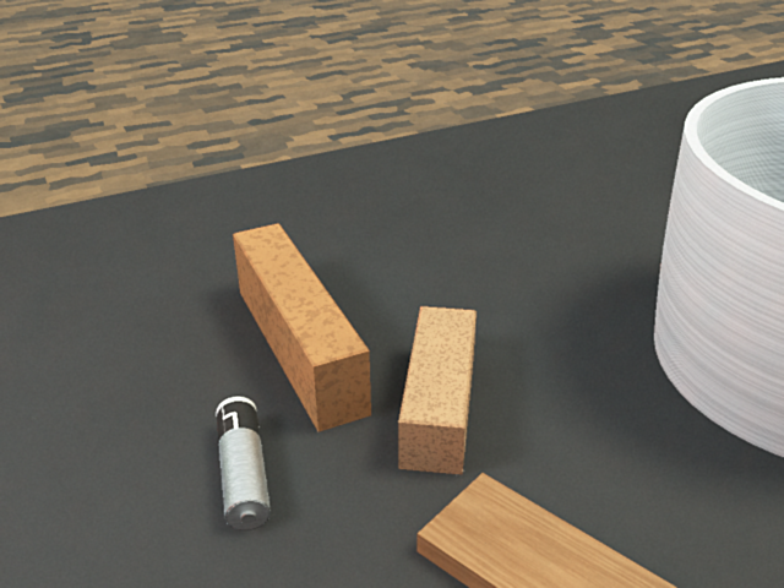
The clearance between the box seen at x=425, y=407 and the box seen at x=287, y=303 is 1.4 centimeters.
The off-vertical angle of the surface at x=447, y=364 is 90 degrees.
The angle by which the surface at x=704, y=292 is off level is 88 degrees.
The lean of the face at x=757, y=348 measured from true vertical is 2 degrees.
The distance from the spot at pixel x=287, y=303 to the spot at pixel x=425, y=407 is 7.1 centimeters.
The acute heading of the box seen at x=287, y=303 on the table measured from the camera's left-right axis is 65 degrees.
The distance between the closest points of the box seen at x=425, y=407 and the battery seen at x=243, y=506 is 4.5 centimeters.
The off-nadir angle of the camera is 56 degrees.
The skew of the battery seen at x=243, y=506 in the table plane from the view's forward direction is 12 degrees.
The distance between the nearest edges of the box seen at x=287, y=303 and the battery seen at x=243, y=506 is 1.8 centimeters.
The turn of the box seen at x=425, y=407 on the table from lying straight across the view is 82 degrees.
